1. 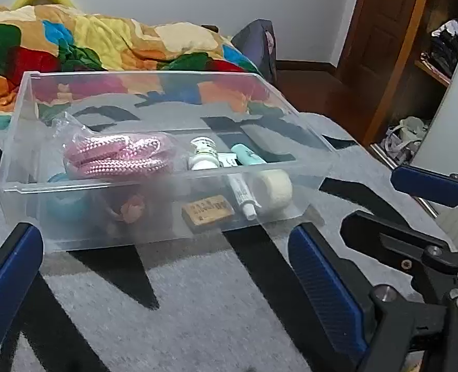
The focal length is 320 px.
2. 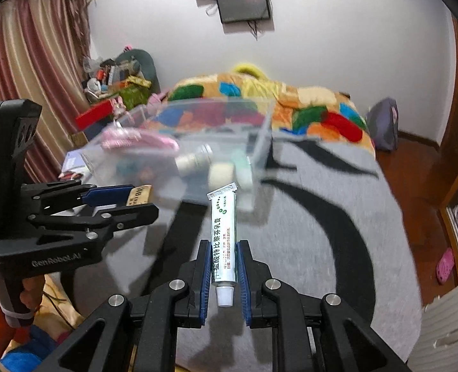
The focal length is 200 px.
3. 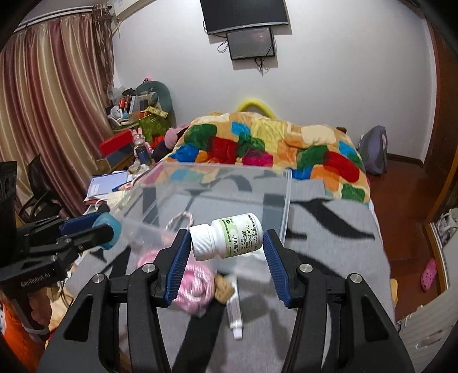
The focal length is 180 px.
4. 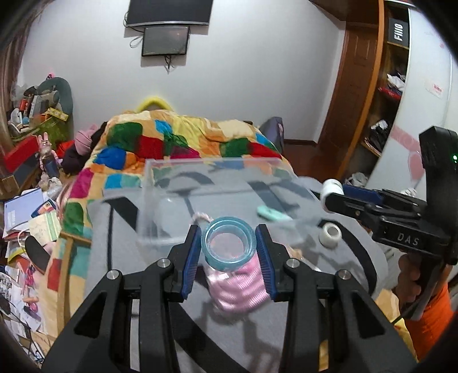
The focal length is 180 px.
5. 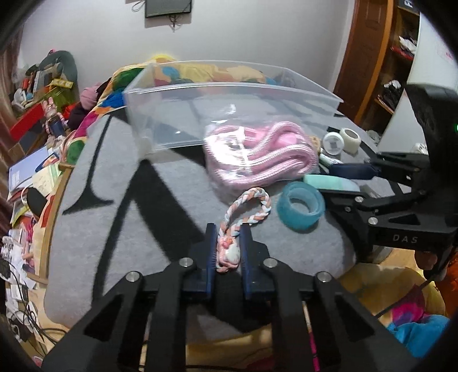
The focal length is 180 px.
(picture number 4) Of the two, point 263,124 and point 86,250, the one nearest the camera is point 86,250.
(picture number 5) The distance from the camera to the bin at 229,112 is 6.6 inches.
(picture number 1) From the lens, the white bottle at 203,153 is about 11.4 inches away.
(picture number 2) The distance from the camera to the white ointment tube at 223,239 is 4.6 inches.
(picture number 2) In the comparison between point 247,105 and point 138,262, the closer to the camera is point 138,262.
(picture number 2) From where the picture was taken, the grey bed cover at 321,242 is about 6.5 inches away.
